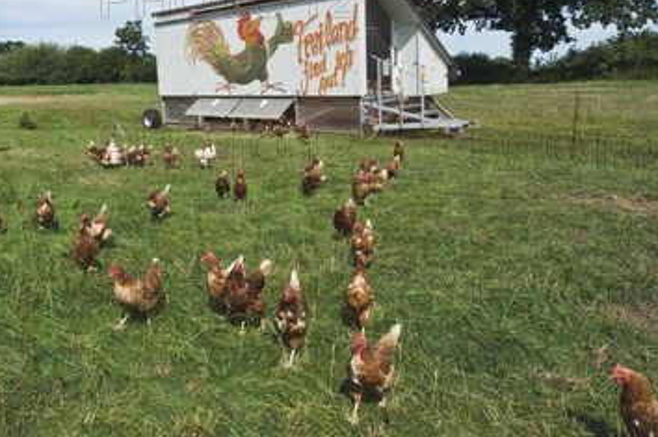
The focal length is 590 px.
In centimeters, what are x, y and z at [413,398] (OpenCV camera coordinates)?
(48, 104, 347)

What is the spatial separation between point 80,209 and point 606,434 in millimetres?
6437

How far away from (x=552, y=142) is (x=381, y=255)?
35.7 feet

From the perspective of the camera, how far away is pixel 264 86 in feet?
64.4

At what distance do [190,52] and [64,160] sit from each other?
10.7m

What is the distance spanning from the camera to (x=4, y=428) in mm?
3004

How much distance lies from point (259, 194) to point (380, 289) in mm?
4145

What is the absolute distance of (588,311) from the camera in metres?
4.72

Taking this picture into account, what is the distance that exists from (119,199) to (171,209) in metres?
0.98

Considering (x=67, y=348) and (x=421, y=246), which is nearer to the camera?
(x=67, y=348)

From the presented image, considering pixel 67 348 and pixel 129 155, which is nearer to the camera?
pixel 67 348

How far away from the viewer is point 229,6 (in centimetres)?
1999

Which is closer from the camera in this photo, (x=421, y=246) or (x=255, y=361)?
(x=255, y=361)

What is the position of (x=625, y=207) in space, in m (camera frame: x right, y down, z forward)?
(4.03, -0.16, 8.37)

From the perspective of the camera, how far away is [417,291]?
5.03 meters

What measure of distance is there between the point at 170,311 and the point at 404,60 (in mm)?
16667

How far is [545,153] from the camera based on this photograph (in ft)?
44.0

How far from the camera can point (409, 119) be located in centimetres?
1854

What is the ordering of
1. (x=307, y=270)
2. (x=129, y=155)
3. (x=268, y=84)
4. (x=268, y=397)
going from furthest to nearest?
1. (x=268, y=84)
2. (x=129, y=155)
3. (x=307, y=270)
4. (x=268, y=397)

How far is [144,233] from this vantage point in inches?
255

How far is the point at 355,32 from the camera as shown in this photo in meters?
16.9

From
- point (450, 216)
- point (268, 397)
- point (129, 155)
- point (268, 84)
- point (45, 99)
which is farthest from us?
point (45, 99)

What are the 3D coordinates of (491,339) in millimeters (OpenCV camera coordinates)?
(1116, 834, 4203)
